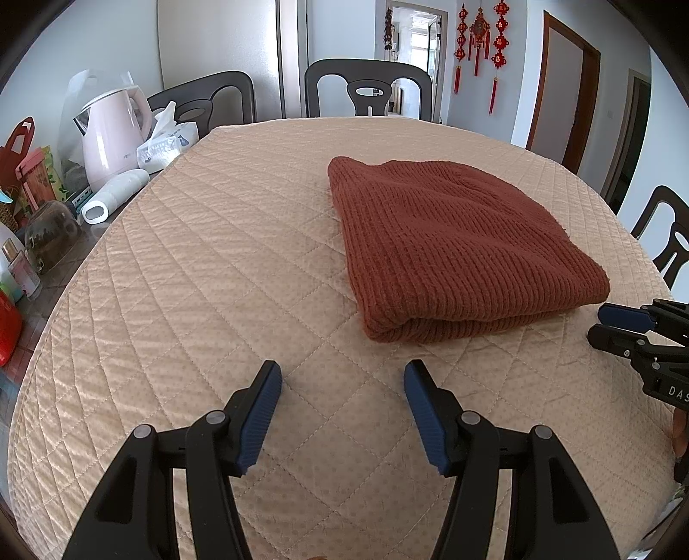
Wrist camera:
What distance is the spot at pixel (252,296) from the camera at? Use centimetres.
17.1
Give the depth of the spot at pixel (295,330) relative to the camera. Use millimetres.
154
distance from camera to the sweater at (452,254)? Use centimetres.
13.6
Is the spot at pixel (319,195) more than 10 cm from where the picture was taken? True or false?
True
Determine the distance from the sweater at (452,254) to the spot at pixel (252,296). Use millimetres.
127
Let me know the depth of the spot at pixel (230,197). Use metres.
0.265
